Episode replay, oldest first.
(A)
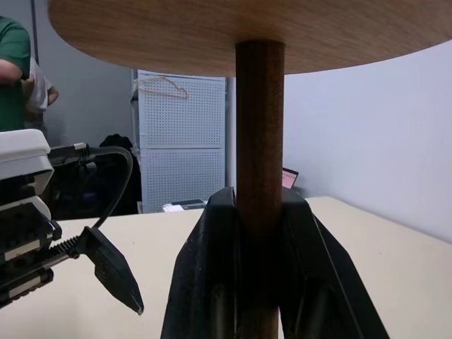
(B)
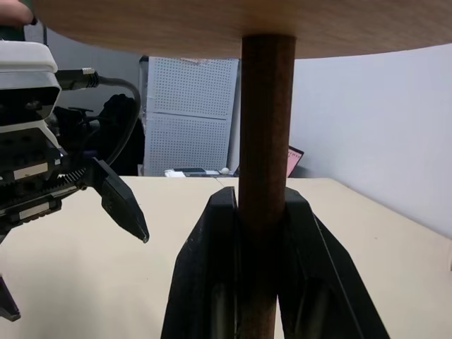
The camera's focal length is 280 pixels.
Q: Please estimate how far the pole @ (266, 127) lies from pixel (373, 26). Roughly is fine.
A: I'd say 33mm.
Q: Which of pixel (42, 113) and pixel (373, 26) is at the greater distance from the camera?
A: Pixel (42, 113) is more distant.
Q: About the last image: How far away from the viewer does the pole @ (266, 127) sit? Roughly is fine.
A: Estimated at 67mm.
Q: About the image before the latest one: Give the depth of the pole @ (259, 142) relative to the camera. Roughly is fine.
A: Somewhere near 70mm.
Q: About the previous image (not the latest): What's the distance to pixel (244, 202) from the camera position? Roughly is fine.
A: 72mm.
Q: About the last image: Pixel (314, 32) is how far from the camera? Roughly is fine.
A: Pixel (314, 32) sits about 65mm away.
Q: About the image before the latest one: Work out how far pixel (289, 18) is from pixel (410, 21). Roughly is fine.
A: My estimate is 28mm.
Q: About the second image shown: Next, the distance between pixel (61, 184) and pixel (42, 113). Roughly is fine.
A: Roughly 48mm.
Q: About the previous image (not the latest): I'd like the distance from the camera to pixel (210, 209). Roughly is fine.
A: Close to 73mm.
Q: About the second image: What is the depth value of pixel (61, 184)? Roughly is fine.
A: That's 162mm.
